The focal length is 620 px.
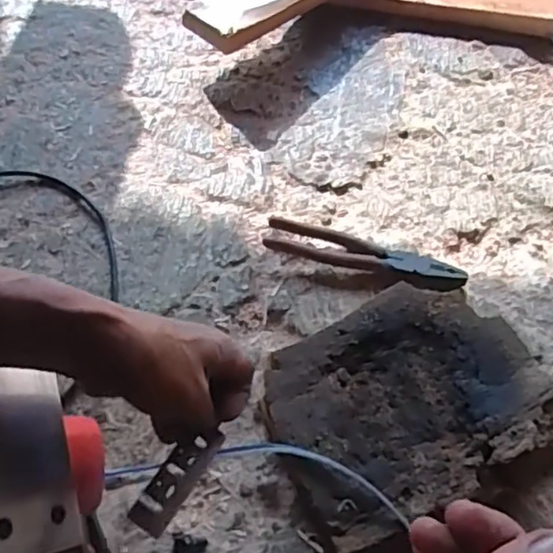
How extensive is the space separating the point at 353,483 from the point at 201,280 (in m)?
0.226

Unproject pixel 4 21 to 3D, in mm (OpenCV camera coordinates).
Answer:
(-352, -329, 764)

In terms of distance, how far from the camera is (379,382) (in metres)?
0.543

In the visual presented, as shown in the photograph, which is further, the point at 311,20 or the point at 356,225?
the point at 311,20

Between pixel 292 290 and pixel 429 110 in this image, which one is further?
pixel 429 110

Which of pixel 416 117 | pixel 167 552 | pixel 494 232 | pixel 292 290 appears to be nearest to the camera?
pixel 167 552

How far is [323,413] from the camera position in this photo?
52.3 cm

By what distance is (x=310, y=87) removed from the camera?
2.504 feet

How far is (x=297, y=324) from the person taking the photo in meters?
0.589

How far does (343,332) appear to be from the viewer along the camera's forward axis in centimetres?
54.9

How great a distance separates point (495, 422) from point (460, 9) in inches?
21.94

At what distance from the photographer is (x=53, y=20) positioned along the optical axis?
0.775 m

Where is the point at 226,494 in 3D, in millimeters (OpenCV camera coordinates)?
(-40, 173, 524)

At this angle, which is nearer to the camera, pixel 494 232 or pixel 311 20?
pixel 494 232

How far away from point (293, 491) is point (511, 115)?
52.1 cm

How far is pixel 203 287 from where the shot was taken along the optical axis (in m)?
0.601

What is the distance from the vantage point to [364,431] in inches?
20.67

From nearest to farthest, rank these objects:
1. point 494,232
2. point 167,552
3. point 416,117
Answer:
point 167,552 → point 494,232 → point 416,117

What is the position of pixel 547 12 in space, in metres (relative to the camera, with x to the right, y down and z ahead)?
(0.359, -0.351, 0.800)

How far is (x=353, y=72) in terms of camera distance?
0.774 m

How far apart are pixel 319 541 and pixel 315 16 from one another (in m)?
0.633

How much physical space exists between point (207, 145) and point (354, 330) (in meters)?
0.283

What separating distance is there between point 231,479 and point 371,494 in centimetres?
11.3
